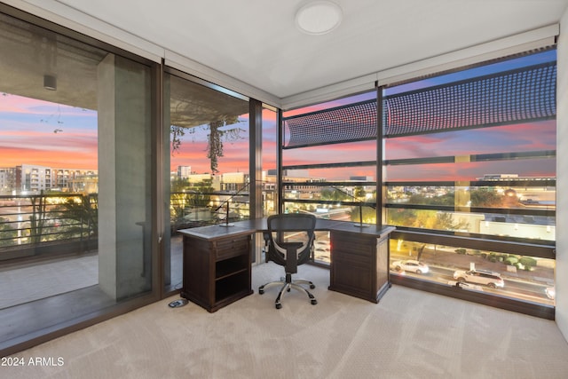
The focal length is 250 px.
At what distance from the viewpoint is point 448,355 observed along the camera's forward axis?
6.17ft

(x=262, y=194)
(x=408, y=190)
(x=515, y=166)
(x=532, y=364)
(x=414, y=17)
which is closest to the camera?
(x=532, y=364)

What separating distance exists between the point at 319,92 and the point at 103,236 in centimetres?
327

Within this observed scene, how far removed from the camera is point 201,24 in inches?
89.8

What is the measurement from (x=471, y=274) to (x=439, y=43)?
252 centimetres

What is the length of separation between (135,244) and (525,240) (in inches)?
158

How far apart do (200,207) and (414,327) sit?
269 centimetres

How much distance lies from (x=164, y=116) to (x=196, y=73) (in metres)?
0.66

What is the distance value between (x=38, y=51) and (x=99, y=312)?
2.34 meters

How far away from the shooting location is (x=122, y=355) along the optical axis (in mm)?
1868

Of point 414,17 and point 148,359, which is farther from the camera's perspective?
point 414,17

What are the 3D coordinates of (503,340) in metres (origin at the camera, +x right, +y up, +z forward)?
(1.79, -1.23, 2.06)

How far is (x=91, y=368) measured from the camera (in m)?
1.73

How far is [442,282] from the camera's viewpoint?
2961 mm

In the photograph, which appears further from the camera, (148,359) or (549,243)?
(549,243)

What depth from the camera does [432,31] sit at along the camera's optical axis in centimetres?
237

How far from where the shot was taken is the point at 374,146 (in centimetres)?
346

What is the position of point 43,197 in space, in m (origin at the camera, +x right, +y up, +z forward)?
(-2.20, -0.07, 2.31)

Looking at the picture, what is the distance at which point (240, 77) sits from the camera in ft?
11.1

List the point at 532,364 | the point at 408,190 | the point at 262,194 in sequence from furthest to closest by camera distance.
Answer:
the point at 262,194
the point at 408,190
the point at 532,364

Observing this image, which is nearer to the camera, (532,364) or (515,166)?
(532,364)

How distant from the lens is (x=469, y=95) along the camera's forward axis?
280 cm

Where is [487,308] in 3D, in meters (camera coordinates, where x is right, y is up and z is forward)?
(2.08, -1.22, 2.58)
